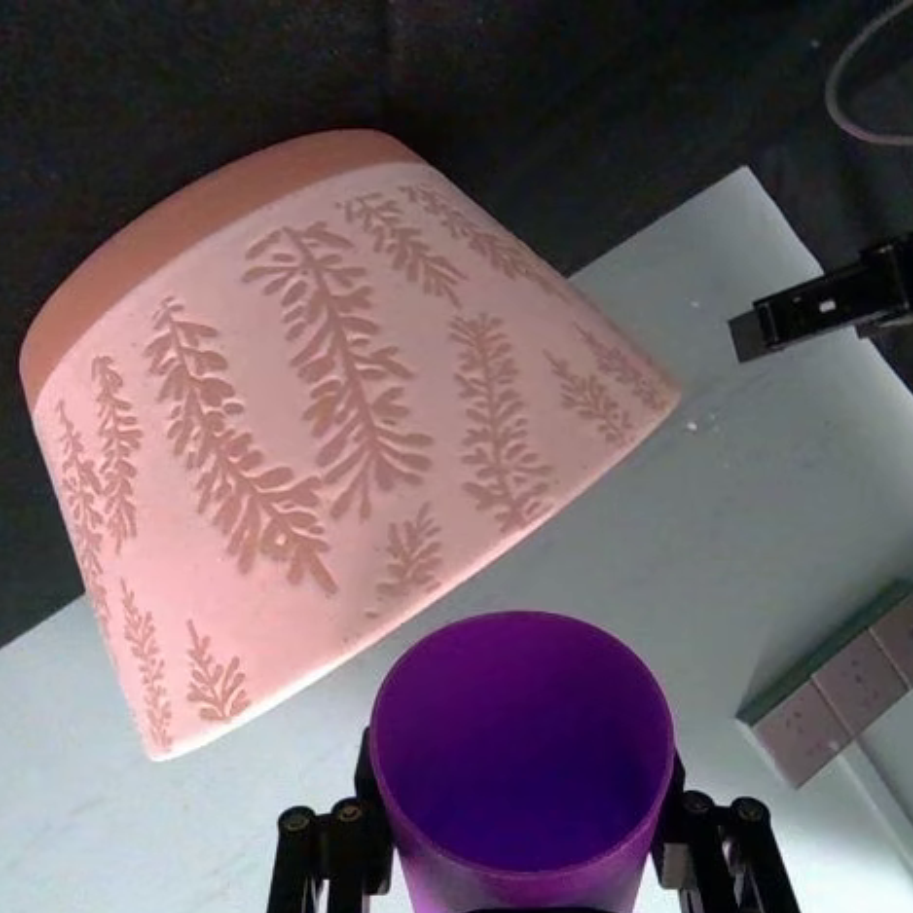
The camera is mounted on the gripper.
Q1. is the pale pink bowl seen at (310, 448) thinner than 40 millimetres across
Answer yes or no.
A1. no

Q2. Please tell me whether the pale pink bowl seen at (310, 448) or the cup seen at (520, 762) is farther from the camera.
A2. the cup

